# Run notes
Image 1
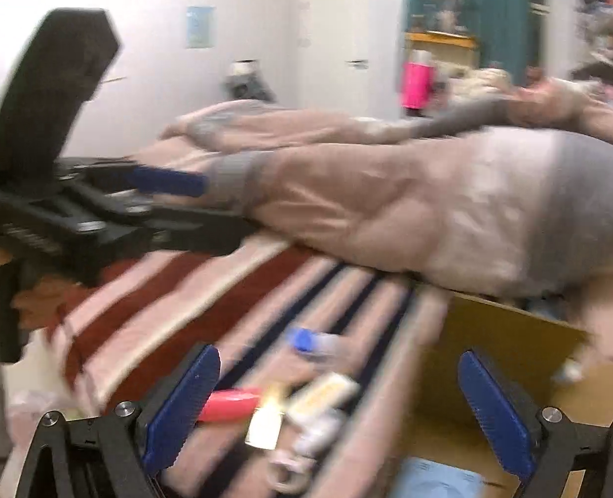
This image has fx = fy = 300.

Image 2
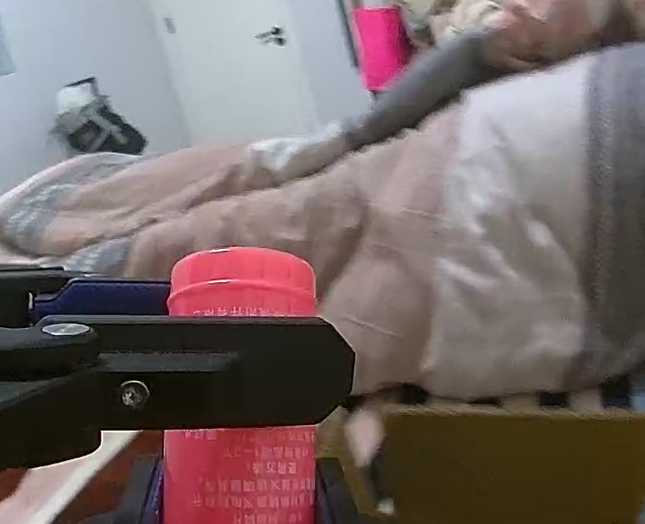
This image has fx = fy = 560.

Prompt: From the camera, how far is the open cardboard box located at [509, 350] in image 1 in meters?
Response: 0.20 m

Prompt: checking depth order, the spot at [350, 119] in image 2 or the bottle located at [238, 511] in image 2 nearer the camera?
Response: the bottle located at [238, 511] in image 2

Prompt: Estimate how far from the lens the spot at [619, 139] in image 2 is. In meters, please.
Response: 0.40 m

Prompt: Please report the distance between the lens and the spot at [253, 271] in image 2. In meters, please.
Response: 0.11 m

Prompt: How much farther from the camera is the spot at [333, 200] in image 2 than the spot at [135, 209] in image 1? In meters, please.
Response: 0.43 m

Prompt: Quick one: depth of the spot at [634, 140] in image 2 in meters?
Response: 0.40 m

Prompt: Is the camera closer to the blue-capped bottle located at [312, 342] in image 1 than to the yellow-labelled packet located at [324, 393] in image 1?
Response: no

